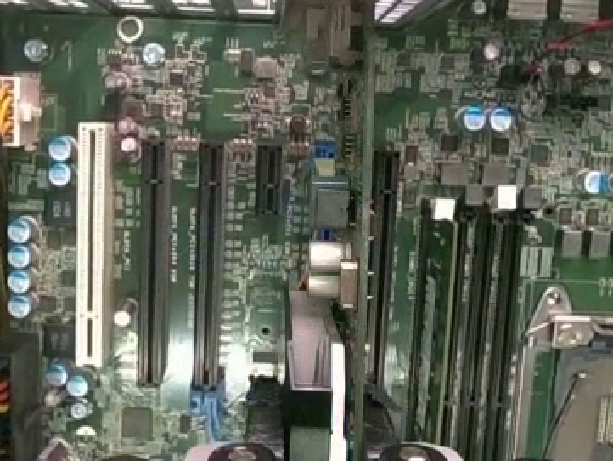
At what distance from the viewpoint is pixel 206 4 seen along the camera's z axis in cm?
20.7

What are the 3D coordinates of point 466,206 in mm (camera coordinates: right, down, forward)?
(54, -8, 230)

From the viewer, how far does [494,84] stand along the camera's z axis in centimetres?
24.0

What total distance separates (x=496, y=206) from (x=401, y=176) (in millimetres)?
35

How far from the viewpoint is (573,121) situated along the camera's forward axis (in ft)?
0.80

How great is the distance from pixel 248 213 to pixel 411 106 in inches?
2.77

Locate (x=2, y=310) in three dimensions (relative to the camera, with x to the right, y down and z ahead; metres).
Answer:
(-0.111, 0.029, 0.242)

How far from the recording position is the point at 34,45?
22.8 centimetres

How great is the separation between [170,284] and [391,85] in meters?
0.11

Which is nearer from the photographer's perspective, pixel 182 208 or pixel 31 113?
pixel 31 113

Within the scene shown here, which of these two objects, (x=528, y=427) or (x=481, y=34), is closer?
(x=481, y=34)

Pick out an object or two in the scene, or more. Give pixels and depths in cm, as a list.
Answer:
- green motherboard (591, 118): 24.3 cm

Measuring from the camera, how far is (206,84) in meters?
0.23

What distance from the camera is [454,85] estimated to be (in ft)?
0.79

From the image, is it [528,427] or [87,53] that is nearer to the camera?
[87,53]

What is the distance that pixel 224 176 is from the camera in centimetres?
23.8

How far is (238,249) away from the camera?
0.24m

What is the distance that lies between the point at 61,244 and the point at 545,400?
0.19m
